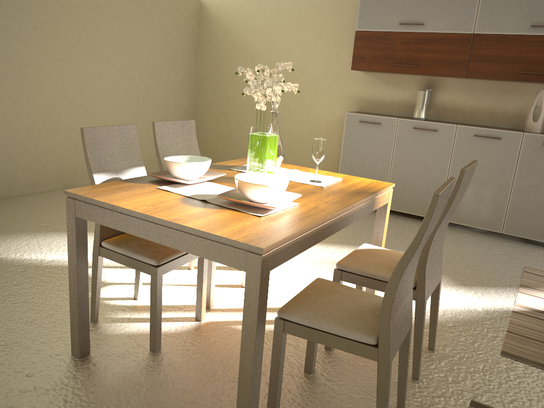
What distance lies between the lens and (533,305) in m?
3.12

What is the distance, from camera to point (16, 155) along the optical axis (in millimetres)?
4495

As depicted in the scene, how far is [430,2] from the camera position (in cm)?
448

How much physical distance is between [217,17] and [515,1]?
3.55m

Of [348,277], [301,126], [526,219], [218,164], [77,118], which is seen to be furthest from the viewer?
[301,126]

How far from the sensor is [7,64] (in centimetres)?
425

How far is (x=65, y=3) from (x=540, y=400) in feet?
16.3

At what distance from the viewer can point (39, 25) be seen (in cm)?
443

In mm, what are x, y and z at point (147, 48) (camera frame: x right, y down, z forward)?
(-1481, -1848, 5602)

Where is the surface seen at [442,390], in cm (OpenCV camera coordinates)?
(78, 85, 215)

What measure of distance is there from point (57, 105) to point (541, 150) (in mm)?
4636

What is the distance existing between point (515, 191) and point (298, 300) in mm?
3369

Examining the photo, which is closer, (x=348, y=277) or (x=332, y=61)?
(x=348, y=277)

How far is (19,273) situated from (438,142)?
3808 millimetres

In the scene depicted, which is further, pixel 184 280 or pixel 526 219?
pixel 526 219

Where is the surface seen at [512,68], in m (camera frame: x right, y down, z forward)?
(2.16, -1.22, 4.22)

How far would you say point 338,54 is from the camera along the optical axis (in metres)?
5.39

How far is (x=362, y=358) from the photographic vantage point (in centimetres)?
236

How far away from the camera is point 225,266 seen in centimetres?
333

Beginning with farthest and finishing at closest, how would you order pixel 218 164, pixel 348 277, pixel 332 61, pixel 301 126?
pixel 301 126
pixel 332 61
pixel 218 164
pixel 348 277

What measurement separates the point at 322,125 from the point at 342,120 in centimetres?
27

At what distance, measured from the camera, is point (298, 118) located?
5.79 metres
